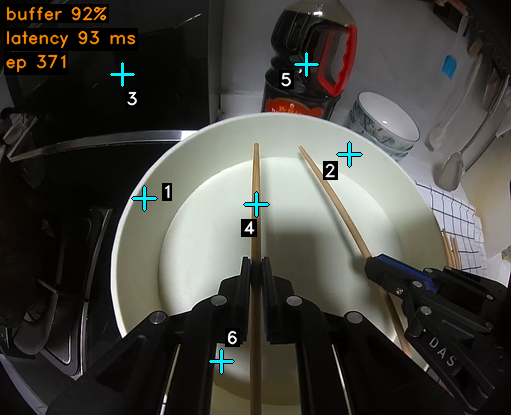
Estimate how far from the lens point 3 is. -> It's 0.166 m away.
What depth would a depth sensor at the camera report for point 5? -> Around 0.160 m.
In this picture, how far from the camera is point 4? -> Roughly 0.160 m from the viewpoint.
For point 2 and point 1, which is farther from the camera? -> Point 2 is farther.
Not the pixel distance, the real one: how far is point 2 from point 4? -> About 0.134 m.
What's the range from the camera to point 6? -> Approximately 0.119 m.
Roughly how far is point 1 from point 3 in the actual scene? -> Estimated: 0.204 m.
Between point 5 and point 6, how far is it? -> Somewhere around 0.289 m.
